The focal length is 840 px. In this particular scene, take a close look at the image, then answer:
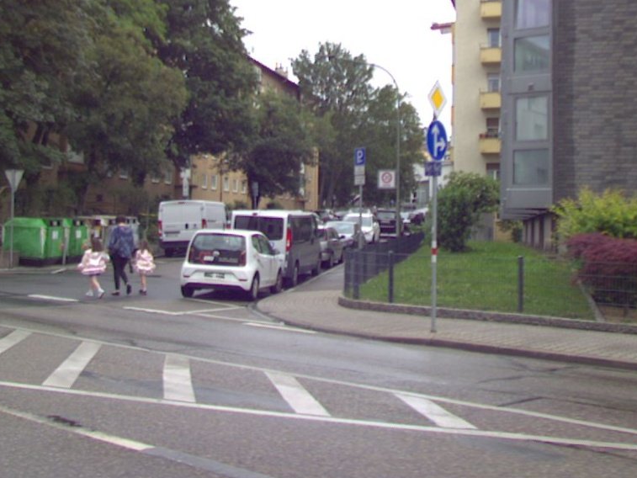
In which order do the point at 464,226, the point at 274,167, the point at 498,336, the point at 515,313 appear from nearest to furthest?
1. the point at 498,336
2. the point at 515,313
3. the point at 464,226
4. the point at 274,167

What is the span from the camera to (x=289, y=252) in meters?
21.8

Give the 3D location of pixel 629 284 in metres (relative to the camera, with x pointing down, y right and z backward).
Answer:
(0.72, 5.14, -14.22)

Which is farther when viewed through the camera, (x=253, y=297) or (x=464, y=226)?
(x=464, y=226)

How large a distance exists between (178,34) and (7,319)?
41.8m

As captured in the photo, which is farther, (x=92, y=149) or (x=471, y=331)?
(x=92, y=149)

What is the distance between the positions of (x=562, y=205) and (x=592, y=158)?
1125mm

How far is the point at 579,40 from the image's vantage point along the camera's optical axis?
1767 centimetres

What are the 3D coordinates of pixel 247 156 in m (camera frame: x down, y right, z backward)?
(-5.76, -5.11, -60.01)

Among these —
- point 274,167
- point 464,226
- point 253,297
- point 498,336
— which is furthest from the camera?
point 274,167

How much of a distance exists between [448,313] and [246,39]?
45.5m

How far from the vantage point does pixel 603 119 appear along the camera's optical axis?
17645 mm

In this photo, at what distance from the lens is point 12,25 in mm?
27838

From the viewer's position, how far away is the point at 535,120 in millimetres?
19925

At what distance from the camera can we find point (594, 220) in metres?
14.5

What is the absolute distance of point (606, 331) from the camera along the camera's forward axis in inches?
499

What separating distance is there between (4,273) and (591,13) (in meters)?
18.4

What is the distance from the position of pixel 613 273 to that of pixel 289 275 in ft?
33.6

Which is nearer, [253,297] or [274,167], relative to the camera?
[253,297]

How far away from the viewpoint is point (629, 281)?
47.3 ft

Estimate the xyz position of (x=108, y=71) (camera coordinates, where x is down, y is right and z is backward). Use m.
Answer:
(-6.80, -8.78, -34.32)

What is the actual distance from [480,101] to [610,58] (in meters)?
39.2

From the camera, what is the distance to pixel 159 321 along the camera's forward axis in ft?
45.8
